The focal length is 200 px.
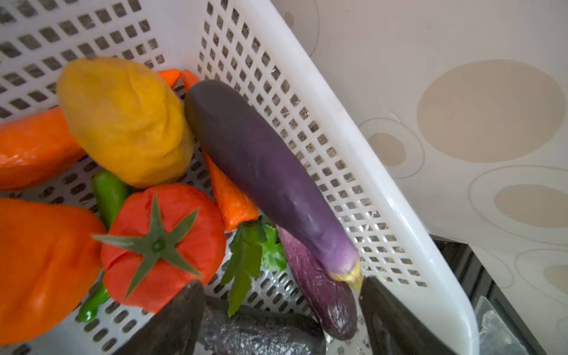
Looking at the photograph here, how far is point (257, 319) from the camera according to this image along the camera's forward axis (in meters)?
0.158

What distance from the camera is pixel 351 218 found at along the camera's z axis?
6.46 inches

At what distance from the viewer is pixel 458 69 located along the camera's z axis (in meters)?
0.185

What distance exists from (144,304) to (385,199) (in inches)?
6.20

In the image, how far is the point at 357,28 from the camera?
224mm

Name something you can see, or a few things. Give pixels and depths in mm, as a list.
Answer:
- smooth purple eggplant [269,172]: 133 mm
- wrinkly purple eggplant [320,295]: 169 mm
- red tomato [163,246]: 116 mm

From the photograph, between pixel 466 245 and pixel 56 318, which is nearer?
pixel 56 318

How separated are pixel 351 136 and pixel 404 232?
0.072m

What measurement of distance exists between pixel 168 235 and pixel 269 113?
0.360 feet

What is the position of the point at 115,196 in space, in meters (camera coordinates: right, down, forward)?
(-0.123, 0.014, 0.144)

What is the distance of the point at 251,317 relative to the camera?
0.157m

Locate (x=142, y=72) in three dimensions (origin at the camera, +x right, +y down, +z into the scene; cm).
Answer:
(-8.7, -5.9, 12.1)

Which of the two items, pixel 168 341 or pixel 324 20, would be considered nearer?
pixel 168 341

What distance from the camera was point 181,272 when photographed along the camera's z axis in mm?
116

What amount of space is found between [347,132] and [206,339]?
169 millimetres

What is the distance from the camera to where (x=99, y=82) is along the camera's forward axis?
108 millimetres

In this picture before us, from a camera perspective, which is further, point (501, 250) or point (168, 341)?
point (501, 250)

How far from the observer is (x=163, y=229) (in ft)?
0.388
